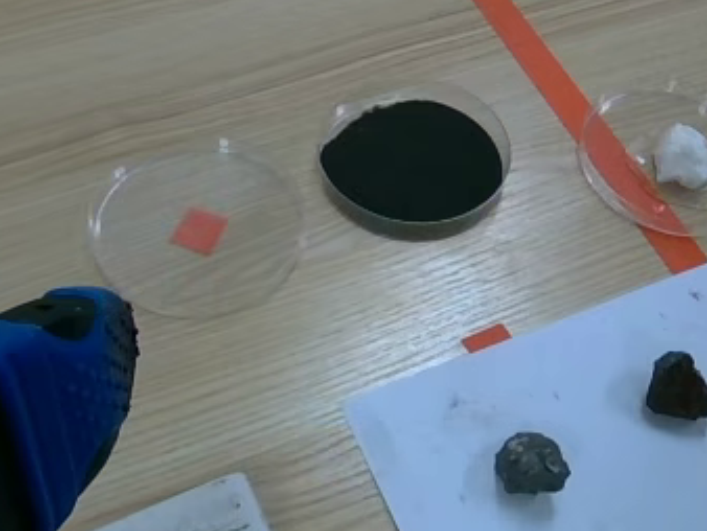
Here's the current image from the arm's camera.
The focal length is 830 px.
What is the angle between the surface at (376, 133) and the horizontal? Roughly 3°.
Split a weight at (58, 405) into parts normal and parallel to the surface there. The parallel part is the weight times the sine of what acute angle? Roughly 76°.
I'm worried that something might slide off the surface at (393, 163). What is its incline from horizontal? Roughly 2°.
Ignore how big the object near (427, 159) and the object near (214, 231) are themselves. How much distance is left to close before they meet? Roughly 1.4 cm.
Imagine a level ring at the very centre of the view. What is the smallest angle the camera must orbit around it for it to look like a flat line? Roughly 55°.
